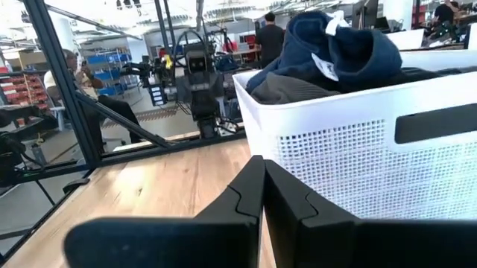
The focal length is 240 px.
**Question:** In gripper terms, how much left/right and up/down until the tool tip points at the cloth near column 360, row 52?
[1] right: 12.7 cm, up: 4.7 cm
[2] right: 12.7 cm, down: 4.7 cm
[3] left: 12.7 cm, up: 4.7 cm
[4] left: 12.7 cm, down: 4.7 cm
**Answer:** 1

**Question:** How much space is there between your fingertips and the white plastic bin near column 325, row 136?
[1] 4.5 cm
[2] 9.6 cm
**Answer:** 2

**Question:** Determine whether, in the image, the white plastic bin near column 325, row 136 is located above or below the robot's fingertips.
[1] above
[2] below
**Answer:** 1

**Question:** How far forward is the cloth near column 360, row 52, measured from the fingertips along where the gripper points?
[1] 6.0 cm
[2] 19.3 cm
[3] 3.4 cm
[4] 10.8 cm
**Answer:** 2

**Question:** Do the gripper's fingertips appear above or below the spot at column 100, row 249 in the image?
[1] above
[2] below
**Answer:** 1

